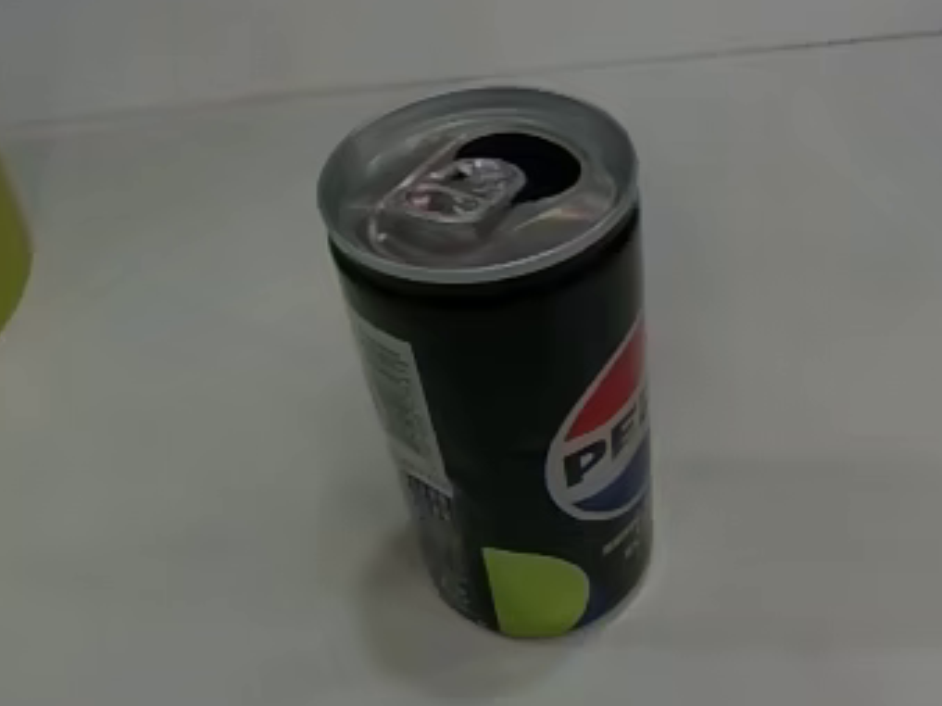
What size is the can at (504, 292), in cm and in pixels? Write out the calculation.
Real size ≈ 11.2 cm
Edges: (455, 94), (589, 628)
Apparent size = √((589 - 455)² + (628 - 94)²) = 551 px
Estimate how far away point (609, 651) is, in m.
0.235
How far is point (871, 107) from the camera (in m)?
0.372
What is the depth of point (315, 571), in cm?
25.3
